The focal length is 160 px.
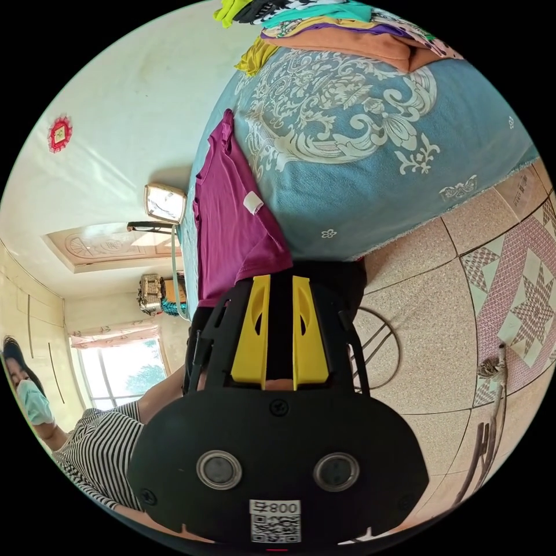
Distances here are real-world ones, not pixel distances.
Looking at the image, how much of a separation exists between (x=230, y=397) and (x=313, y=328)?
5.0 cm

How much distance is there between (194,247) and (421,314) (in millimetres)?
1066

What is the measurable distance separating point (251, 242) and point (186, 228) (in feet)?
3.455

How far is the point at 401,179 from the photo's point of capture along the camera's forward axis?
0.122 m

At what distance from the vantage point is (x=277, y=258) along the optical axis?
9.52 inches

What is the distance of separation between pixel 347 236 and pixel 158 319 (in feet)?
11.177

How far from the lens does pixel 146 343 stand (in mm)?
2334

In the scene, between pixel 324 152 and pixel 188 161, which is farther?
pixel 188 161

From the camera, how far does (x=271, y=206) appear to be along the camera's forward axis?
20.8cm

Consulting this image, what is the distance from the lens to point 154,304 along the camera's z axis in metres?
2.037

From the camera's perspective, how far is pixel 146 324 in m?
2.313

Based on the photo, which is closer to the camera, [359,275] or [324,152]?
[324,152]

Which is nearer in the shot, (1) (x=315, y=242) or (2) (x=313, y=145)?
(2) (x=313, y=145)

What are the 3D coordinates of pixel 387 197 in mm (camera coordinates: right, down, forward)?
(124, -97, 149)

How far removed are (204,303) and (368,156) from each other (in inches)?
21.02

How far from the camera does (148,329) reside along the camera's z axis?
2327mm

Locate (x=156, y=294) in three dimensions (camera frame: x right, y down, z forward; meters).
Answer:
(-1.878, 0.202, 2.026)

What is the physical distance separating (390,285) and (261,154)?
0.598 m

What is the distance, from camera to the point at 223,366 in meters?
0.061

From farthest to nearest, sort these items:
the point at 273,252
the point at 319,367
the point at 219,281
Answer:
the point at 219,281
the point at 273,252
the point at 319,367

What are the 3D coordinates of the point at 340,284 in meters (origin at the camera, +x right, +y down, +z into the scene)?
(0.132, 0.007, 0.345)

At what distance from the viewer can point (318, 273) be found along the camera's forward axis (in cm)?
32.9

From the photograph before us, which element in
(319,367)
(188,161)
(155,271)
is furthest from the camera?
(155,271)
